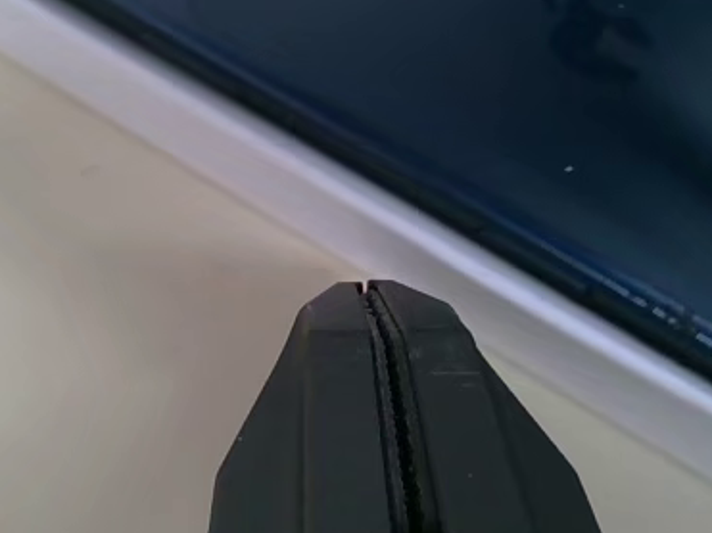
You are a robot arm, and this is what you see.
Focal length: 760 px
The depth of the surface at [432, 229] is 10.2cm.
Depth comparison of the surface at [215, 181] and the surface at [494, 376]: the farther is the surface at [215, 181].
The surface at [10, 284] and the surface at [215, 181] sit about 3.3cm from each other.
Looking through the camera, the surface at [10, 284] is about 10.5cm away.
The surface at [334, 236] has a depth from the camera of 10.5cm.
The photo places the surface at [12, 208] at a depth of 10.9cm.
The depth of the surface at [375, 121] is 10.2cm.
